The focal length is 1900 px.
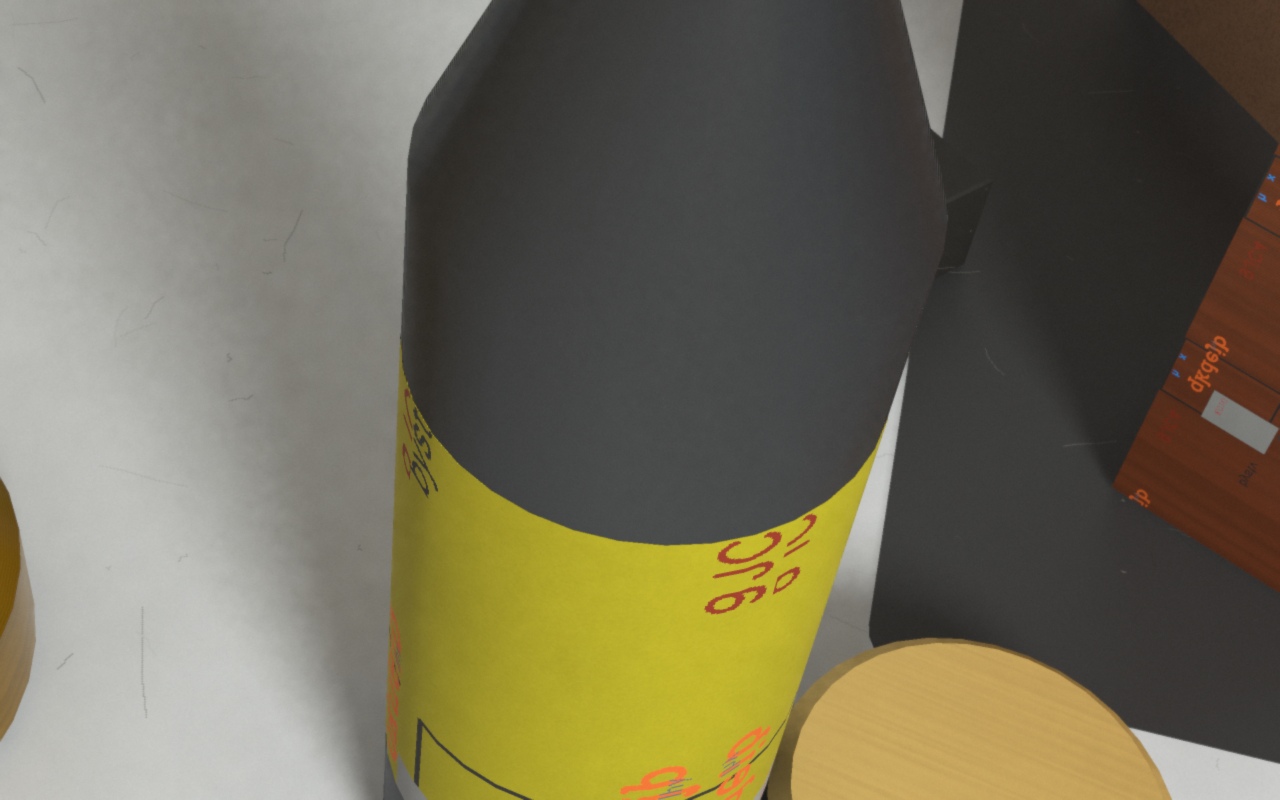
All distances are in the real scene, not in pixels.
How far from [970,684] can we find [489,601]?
0.146 meters

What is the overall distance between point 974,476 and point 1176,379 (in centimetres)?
5.8

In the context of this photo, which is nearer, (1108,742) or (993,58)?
(1108,742)

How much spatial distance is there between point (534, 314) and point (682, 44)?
0.133ft

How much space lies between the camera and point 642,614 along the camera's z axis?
0.280m

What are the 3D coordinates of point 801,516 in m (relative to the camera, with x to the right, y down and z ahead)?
(0.023, 0.017, 0.274)

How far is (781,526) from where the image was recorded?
273mm

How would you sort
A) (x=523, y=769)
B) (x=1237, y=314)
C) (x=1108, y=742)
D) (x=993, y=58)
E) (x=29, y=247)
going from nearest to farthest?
(x=523, y=769)
(x=1108, y=742)
(x=1237, y=314)
(x=29, y=247)
(x=993, y=58)

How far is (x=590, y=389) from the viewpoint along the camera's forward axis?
0.805ft

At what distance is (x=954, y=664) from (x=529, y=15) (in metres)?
0.211

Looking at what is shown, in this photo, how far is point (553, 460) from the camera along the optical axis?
0.848 ft

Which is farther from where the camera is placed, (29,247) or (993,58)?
(993,58)

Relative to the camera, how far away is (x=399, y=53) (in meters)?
0.567

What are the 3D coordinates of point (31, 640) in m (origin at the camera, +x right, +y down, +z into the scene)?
(-0.131, 0.052, 0.409)

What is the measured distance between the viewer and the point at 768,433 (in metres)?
0.253

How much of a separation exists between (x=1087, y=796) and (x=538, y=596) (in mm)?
155

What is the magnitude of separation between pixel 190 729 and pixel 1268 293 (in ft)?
0.836

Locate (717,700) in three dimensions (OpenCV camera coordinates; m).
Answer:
(0.012, 0.048, 0.304)

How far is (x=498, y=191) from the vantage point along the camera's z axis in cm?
24.1

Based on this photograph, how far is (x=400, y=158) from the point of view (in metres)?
0.536

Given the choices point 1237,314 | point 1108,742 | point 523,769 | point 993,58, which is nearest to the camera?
point 523,769

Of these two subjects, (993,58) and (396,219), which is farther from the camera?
(993,58)

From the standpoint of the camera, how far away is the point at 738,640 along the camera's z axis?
11.51 inches
